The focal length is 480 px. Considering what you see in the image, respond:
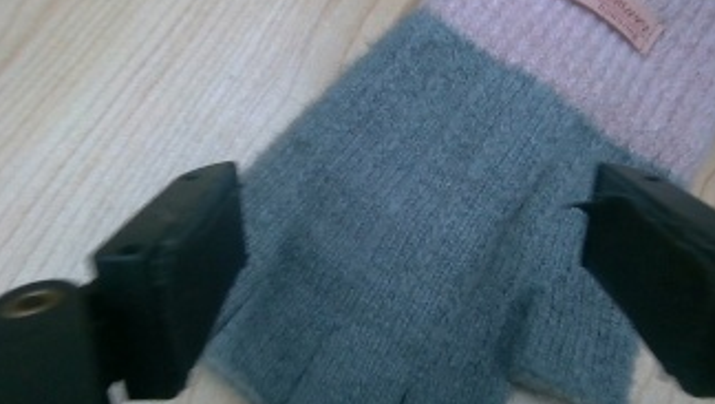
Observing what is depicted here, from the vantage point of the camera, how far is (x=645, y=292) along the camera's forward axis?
78 millimetres

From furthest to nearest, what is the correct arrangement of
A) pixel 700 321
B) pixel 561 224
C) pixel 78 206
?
pixel 78 206 > pixel 561 224 > pixel 700 321

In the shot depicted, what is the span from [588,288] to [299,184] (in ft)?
0.249

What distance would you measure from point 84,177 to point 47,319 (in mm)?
85

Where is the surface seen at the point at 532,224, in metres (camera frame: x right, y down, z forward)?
(0.043, 0.005, 0.114)

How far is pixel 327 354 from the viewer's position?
0.385 ft

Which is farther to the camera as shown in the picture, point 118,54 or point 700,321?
point 118,54

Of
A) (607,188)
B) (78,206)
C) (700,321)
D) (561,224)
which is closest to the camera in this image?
(700,321)

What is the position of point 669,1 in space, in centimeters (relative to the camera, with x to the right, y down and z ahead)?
(8.0, -5.1, 11.7)

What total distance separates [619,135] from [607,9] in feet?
0.105

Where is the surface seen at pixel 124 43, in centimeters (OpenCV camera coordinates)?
(-7.2, -5.0, 15.2)

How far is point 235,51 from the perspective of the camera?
153 mm

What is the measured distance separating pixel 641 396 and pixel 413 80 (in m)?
0.106

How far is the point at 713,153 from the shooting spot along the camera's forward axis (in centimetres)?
14.9

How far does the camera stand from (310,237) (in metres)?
0.121

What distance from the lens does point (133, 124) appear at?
0.144m

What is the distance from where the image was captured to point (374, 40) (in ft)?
0.514

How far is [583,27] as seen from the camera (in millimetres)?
115

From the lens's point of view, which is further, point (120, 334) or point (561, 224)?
point (561, 224)

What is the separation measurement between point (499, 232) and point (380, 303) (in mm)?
34

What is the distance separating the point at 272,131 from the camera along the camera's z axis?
0.478ft

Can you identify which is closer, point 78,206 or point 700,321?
point 700,321

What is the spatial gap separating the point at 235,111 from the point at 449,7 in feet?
0.228
